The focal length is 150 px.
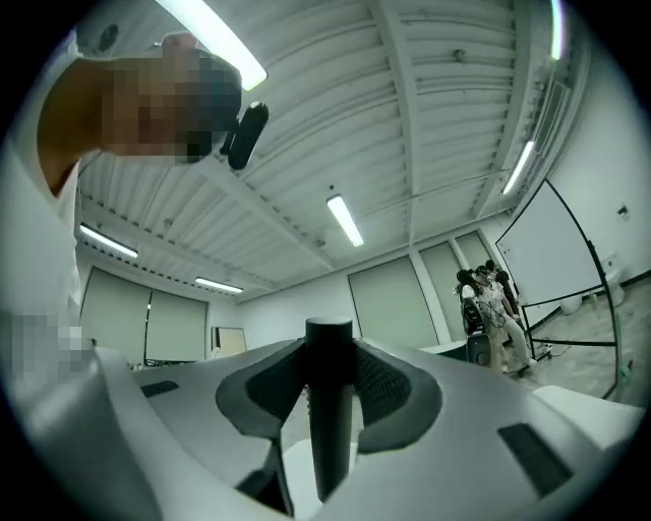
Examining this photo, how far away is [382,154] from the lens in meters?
1.824

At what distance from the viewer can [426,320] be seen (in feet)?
10.549

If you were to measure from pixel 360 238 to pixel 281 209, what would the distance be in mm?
1481

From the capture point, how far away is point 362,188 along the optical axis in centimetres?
231.6

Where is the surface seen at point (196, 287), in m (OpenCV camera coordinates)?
(-4.347, 0.876, 4.205)

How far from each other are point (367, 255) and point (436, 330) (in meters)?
2.526

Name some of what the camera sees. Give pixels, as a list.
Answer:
- dark round shower handle (331, 407)

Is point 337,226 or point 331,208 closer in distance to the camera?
point 331,208

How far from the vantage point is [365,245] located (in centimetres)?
377.2

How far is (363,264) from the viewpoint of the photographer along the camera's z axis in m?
4.246

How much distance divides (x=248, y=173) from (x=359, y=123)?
60.22 inches

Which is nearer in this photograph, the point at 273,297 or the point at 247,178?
the point at 247,178

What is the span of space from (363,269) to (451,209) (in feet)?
8.832

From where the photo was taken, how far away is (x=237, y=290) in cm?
403.9

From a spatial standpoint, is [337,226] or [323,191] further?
[337,226]

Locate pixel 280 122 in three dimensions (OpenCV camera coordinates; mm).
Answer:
(-514, -1527, 1314)

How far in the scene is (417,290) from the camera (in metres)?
3.533

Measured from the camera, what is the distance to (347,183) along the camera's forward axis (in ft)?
7.175
